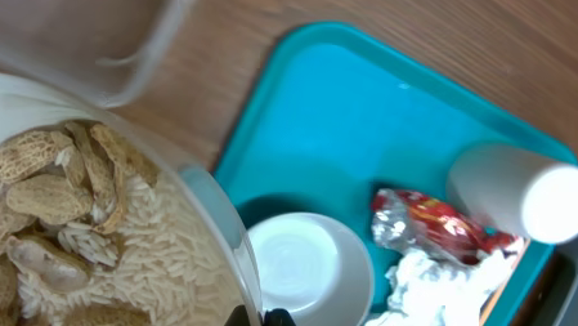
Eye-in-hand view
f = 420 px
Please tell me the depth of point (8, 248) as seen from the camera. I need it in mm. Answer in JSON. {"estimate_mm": 120}
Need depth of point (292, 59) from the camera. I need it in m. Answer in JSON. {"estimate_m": 0.329}
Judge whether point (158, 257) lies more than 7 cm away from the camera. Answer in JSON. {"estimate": true}
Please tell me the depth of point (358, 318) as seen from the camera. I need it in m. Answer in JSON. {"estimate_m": 0.327}
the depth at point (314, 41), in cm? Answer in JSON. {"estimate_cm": 32.9}
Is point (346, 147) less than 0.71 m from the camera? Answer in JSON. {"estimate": true}
